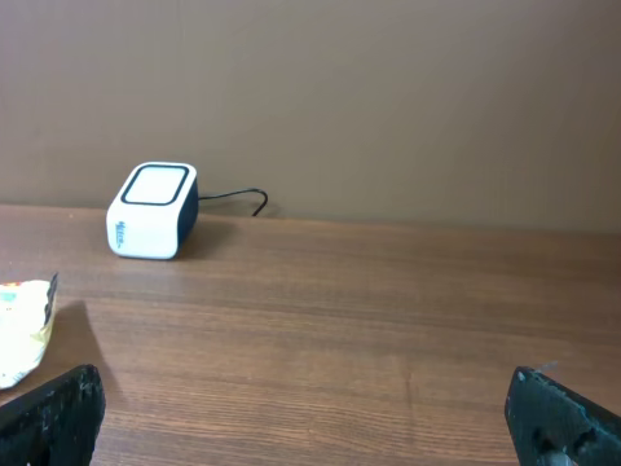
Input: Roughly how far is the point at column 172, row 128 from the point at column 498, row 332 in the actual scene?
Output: Approximately 19.3 in.
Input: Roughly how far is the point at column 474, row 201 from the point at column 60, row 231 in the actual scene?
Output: Approximately 23.2 in.
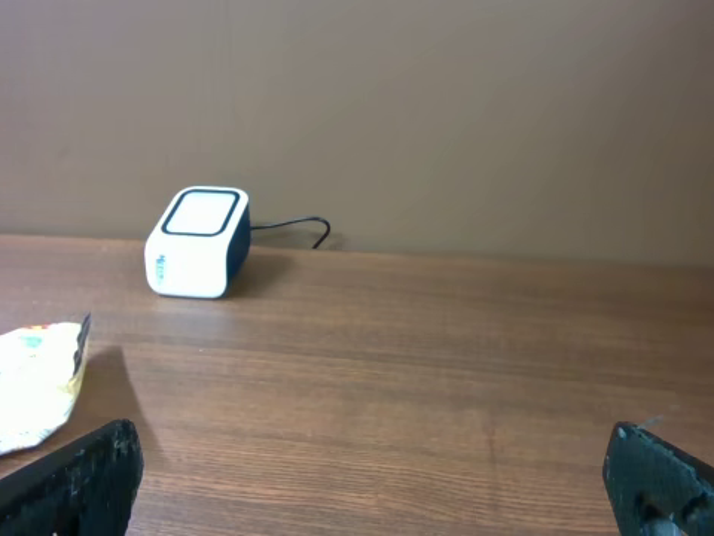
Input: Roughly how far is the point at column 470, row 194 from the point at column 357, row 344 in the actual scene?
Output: Approximately 10.3 in.
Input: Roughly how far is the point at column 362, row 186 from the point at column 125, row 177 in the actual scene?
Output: Approximately 12.3 in.
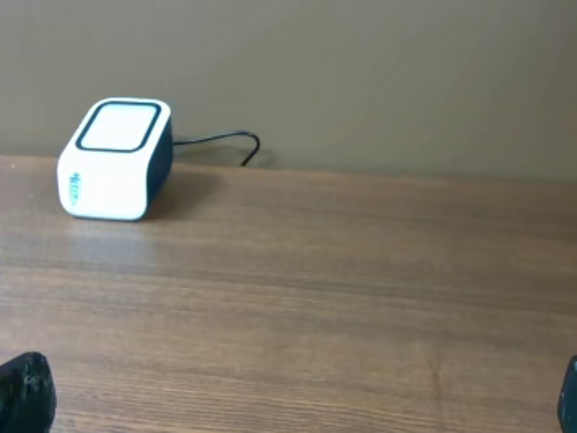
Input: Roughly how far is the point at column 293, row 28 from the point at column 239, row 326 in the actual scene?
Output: Approximately 13.1 in.
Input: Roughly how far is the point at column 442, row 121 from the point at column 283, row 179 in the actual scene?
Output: Approximately 7.6 in.
